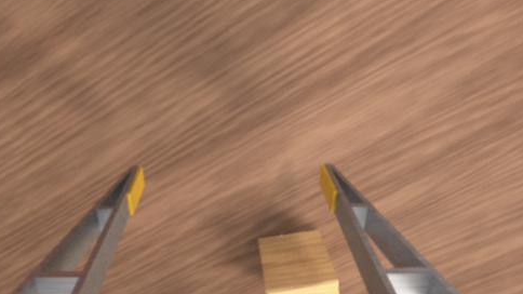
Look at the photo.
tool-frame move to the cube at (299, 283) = Right: 4.0 centimetres, down: 8.0 centimetres, forward: 0.7 centimetres.
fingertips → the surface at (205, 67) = 6.0 centimetres.
